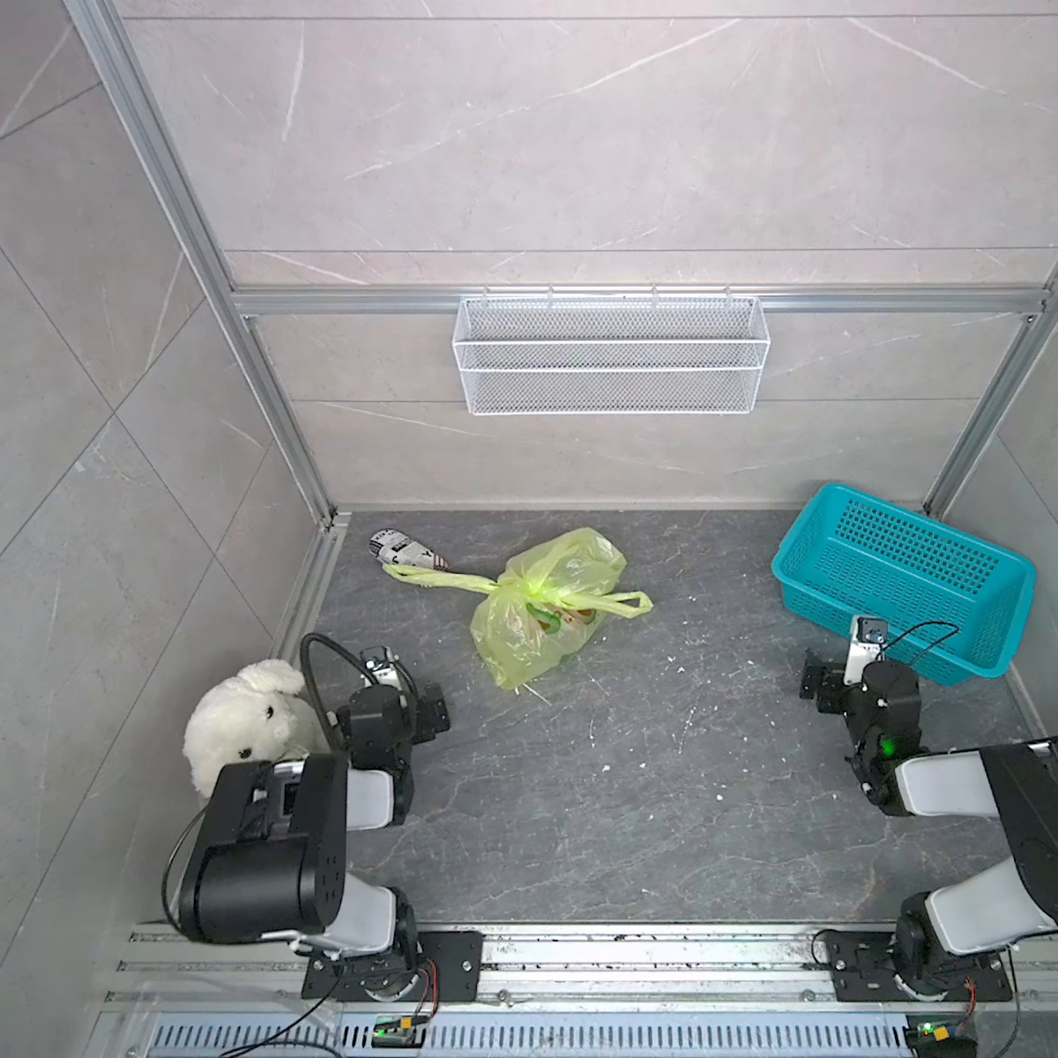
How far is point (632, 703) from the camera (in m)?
0.976
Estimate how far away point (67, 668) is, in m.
0.689
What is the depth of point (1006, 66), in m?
0.742
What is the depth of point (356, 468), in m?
1.195
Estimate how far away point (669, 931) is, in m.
0.784
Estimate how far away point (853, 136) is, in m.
0.785
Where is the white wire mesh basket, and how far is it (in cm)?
(690, 361), 90.0 cm
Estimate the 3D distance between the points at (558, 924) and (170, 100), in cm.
109.0
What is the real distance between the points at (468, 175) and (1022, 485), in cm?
95.2
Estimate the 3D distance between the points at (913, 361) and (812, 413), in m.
0.169
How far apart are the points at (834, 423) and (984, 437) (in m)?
0.257
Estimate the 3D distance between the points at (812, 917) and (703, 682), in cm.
34.0
